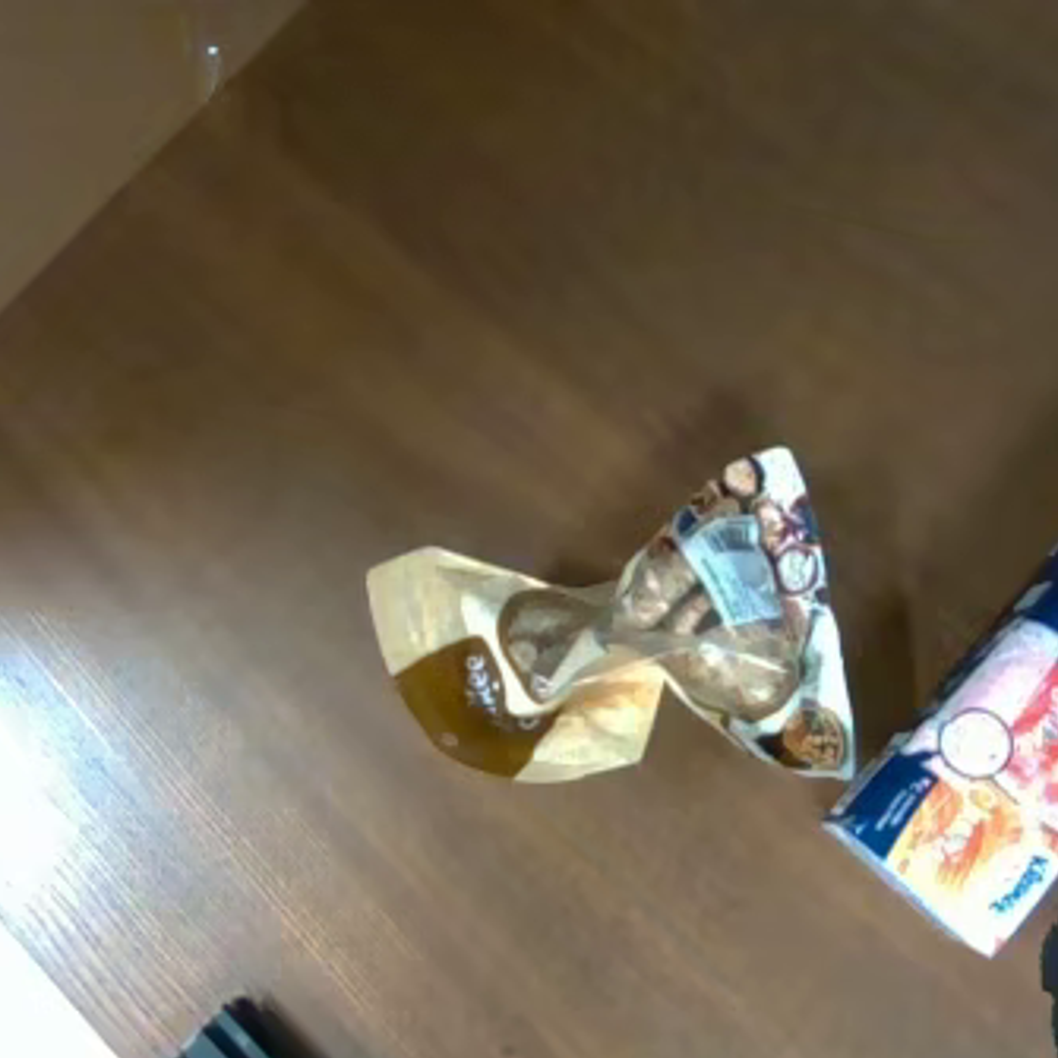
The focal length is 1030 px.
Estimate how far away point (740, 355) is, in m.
0.510
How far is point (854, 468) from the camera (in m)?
0.491
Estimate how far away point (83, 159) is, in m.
0.545
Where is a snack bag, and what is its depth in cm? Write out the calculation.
Location: (538, 664)
Edges: (422, 723), (828, 607)
Span in the image = sqrt((828 - 422)^2 + (723 - 607)^2) = 422 px
True span: about 18.1 cm
Distance = focal length * true span / span in the image = 1030 * 18.1 / 422 = 44.2 cm
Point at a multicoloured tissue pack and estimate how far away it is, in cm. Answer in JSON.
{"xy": [993, 787], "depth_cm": 39.7}
